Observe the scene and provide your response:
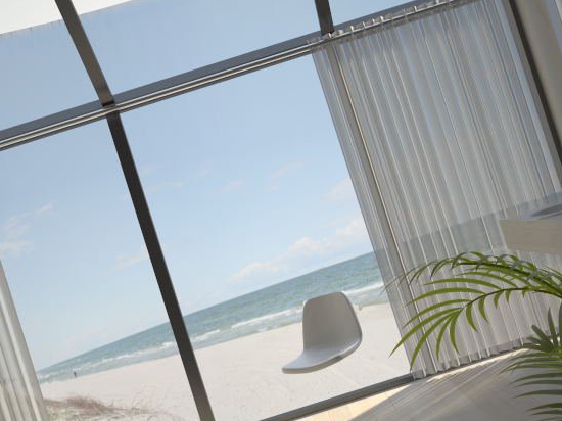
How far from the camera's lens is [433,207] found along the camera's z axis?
5296 mm

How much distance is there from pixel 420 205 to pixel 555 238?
3.69ft

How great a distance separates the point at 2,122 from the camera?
15.0 m

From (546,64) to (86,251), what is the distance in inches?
442

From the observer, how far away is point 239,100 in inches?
617

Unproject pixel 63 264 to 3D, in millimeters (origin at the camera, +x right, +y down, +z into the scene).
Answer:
(-3635, 898, 15105)

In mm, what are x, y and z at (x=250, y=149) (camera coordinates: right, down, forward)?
(-523, -1054, 15667)

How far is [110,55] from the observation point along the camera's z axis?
1556 cm

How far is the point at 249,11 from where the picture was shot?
15647 millimetres

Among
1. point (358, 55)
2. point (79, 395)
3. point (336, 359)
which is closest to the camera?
point (336, 359)

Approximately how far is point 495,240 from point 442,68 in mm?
1046

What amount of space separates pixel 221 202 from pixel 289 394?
3.52m

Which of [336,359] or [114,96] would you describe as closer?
[336,359]

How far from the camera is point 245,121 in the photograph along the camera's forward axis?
15670 mm

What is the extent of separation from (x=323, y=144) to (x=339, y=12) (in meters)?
2.27

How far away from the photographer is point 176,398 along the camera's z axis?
15.4m

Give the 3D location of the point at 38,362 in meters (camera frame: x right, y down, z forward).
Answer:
(-3.97, 2.48, 14.75)

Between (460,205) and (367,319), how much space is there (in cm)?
1049

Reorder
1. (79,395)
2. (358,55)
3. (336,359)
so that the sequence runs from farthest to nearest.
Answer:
(79,395)
(358,55)
(336,359)

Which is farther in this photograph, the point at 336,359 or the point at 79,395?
the point at 79,395

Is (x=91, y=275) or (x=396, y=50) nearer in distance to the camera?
(x=396, y=50)

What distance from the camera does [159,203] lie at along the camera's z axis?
15555mm

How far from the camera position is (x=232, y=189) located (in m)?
15.7
